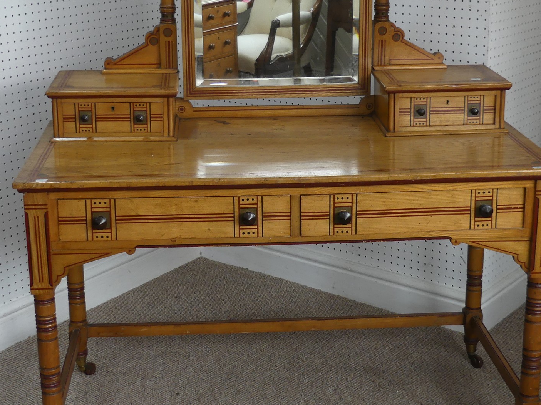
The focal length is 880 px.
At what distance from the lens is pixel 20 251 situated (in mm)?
3469

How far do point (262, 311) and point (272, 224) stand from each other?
1.25 metres

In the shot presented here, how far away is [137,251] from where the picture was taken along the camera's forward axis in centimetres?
397

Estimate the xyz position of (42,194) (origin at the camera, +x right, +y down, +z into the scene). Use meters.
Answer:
(-0.63, -0.02, 2.42)

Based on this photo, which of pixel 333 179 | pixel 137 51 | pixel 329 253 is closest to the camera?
pixel 333 179

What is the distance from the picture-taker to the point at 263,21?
2951 mm

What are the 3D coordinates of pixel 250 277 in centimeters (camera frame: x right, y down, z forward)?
(-9, 34, 404)

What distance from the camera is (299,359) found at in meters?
3.35

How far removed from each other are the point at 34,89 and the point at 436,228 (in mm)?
1692

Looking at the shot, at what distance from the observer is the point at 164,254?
407 centimetres

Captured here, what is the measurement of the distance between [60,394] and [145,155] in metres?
0.76

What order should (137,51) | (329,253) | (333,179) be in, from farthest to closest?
(329,253) > (137,51) > (333,179)

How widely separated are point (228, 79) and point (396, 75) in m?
0.58

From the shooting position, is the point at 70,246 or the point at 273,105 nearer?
the point at 70,246

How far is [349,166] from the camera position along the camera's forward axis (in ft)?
8.33

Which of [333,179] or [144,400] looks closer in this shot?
[333,179]

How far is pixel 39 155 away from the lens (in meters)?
2.65

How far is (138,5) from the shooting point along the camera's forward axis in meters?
3.75

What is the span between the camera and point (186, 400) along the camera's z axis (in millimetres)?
3076

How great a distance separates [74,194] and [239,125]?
73 cm

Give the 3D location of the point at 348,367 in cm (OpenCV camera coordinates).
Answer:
(29, 61, 328)

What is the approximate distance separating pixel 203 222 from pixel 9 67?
121cm
